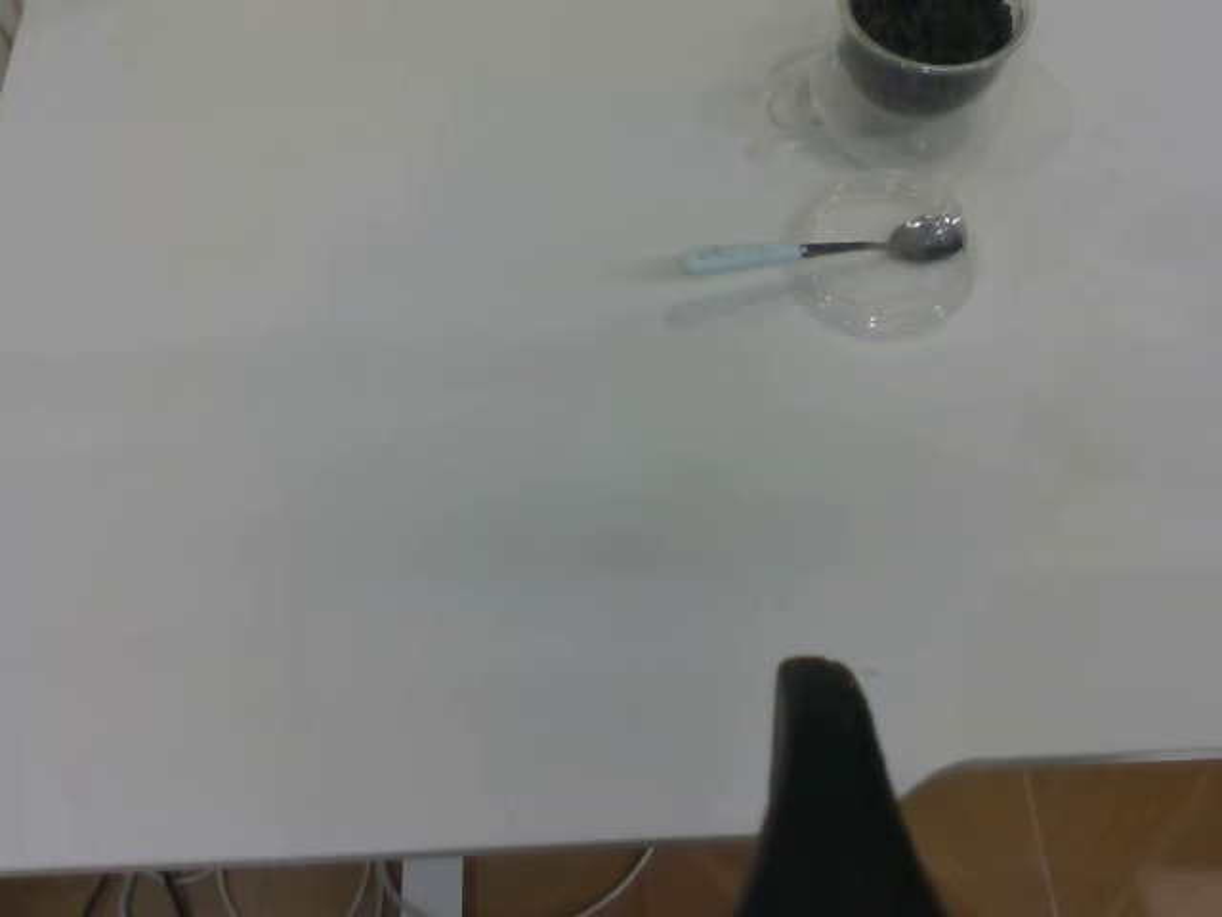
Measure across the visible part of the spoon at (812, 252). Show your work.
Real size: about 13.4 cm
Edge pixels: (683, 269), (965, 233)
Size in pixels = sqrt((965 - 683)^2 + (269 - 233)^2) = 284 px
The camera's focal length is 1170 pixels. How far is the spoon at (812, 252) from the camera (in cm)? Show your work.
Depth = focal length * real size / size in pixels = 1170 * 13.4 / 284 = 55.2 cm
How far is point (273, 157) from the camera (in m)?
0.58
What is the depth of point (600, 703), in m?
0.46
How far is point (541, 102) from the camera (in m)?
0.60
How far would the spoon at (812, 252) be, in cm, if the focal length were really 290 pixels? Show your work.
Depth = focal length * real size / size in pixels = 290 * 13.4 / 284 = 13.7 cm
